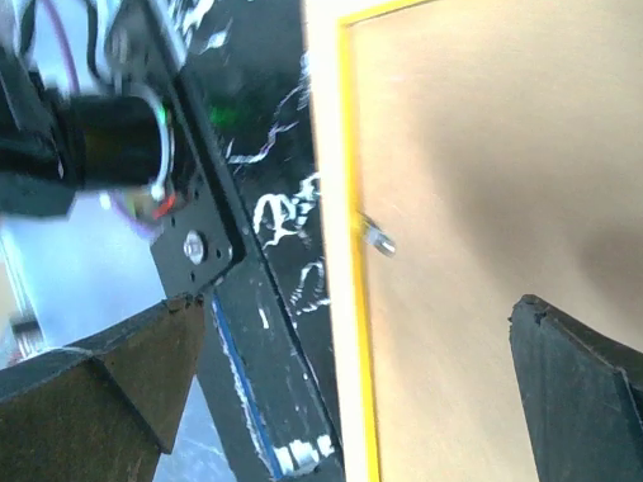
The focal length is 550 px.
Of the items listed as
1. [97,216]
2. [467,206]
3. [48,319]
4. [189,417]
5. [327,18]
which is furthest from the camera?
[48,319]

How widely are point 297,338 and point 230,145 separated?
11.5 cm

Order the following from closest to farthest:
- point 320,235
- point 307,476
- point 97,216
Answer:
point 320,235 → point 307,476 → point 97,216

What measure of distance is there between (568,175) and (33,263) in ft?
2.155

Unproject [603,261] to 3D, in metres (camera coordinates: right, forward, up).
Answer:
(0.085, 0.158, -0.006)

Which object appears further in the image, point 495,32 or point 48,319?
point 48,319

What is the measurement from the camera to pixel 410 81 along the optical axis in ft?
0.663

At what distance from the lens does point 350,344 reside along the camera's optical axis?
0.783 feet

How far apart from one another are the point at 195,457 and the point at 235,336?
0.420ft

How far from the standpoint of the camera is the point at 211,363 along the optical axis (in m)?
0.378

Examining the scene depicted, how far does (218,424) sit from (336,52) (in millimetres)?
272

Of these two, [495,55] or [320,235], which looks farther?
[320,235]

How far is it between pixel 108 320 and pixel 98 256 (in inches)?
2.31

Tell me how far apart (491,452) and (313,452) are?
0.444 feet

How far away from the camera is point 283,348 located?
318 mm

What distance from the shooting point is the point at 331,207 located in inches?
9.27

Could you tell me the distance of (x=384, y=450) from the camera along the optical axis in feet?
0.804

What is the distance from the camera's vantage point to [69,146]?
12.16 inches

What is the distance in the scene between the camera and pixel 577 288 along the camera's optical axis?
0.541 feet

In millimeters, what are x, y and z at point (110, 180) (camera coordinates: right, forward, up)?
(-121, 333, 35)

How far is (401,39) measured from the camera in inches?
7.93

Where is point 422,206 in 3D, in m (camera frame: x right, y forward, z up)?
(0.039, 0.207, 0.013)

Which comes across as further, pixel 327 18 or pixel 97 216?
pixel 97 216
